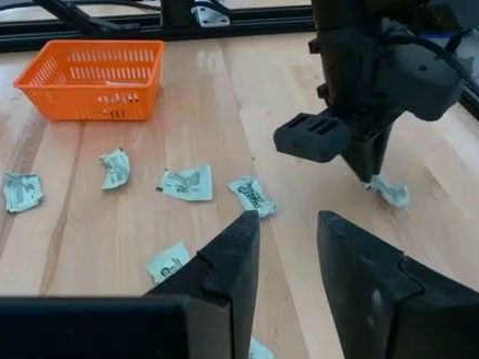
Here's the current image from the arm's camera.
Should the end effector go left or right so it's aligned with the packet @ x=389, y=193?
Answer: In this image, the packet @ x=389, y=193 sits on the gripper's right.
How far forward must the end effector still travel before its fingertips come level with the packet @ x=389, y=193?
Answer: Measured along the approach axis, the fingertips are short of the packet @ x=389, y=193 by 23 centimetres.
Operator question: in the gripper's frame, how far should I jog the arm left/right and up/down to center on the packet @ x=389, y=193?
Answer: In the gripper frame, pointing the fingers straight at the packet @ x=389, y=193 calls for a shift of 13 centimetres right and 9 centimetres down.
